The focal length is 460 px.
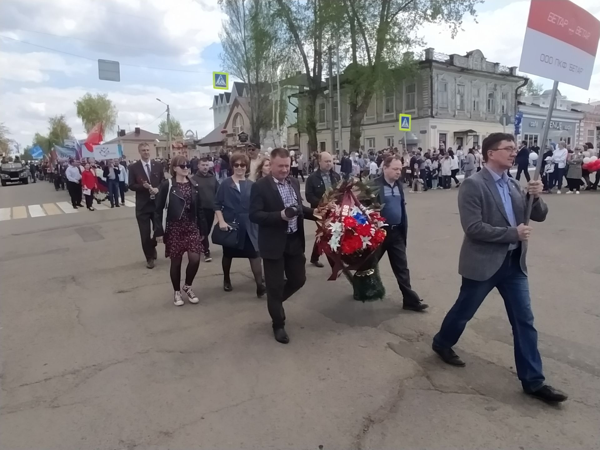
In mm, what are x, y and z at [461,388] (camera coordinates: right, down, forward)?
(1250, 1265, 3553)

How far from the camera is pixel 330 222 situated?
4.50 meters

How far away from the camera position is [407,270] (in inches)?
206

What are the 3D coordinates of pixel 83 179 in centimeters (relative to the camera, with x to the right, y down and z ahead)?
(-772, -163, 1633)

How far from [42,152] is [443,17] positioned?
40112mm

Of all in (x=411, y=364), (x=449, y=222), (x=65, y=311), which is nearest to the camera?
(x=411, y=364)

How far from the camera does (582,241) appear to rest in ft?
27.2

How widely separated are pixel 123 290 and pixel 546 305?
215 inches

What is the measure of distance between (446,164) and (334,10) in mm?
13737

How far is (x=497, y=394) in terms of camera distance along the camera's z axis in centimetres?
345

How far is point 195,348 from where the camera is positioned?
445 cm

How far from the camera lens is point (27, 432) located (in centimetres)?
318

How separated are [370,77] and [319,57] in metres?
4.74

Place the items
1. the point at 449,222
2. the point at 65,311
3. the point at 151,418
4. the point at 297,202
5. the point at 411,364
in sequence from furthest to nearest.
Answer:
the point at 449,222 → the point at 65,311 → the point at 297,202 → the point at 411,364 → the point at 151,418

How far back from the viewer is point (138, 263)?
8078mm

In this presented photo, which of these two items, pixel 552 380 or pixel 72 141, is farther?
pixel 72 141

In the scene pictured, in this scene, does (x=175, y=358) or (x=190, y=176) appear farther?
(x=190, y=176)

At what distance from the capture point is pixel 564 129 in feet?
152

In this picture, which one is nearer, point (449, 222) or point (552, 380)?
point (552, 380)

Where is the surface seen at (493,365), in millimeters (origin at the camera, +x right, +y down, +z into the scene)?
(1646, 1194, 3898)

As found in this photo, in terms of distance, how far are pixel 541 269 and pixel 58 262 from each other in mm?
8166

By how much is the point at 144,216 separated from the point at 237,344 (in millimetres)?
3991

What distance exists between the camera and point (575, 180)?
15609 mm
